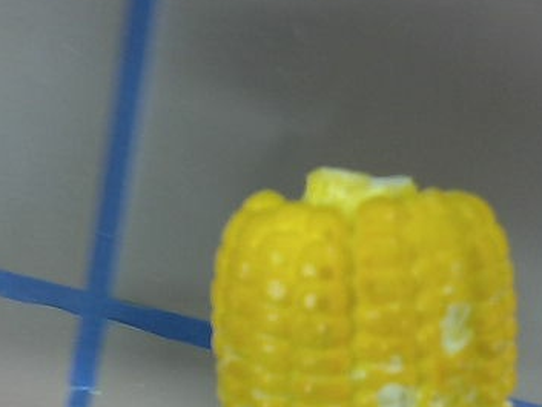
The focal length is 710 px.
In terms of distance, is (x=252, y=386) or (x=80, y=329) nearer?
(x=252, y=386)

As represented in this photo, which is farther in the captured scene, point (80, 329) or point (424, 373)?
point (80, 329)

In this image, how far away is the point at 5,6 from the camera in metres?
0.232

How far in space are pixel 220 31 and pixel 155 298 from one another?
8.9cm

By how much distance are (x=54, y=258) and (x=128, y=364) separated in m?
0.044

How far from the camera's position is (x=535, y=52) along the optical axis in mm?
211

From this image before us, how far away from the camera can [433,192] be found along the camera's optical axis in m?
0.121

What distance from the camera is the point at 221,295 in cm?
11.7

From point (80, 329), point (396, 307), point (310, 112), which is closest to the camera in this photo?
point (396, 307)

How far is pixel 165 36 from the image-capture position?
22.6 centimetres

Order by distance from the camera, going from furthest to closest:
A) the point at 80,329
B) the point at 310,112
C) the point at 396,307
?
the point at 80,329 → the point at 310,112 → the point at 396,307

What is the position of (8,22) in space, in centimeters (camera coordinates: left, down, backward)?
(8.3, -5.7, -23.3)

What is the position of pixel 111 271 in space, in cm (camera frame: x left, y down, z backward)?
(5.3, 2.3, -23.9)

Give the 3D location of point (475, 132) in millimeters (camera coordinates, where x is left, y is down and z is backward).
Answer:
(-62, -21, -215)

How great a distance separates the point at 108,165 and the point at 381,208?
13.8 cm

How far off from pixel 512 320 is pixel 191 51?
0.142 metres

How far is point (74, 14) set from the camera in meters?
0.229

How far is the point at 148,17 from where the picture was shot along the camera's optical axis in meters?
0.226

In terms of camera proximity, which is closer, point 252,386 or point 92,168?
point 252,386

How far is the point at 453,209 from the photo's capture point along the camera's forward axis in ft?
0.385

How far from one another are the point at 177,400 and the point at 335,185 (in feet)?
0.483

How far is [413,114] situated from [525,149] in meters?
0.035

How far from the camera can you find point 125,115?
0.758 feet
